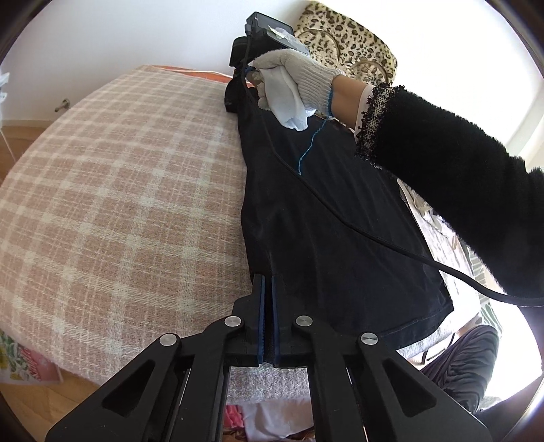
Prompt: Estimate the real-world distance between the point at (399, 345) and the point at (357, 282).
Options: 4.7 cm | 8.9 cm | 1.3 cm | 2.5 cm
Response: 8.9 cm

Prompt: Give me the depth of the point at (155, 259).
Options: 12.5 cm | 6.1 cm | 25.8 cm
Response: 12.5 cm

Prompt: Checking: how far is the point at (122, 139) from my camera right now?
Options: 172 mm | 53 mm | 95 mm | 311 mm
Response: 172 mm

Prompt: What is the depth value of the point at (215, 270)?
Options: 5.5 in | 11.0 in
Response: 5.5 in

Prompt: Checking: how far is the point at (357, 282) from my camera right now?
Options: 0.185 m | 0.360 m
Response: 0.185 m

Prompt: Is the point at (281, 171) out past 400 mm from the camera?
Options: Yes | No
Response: No

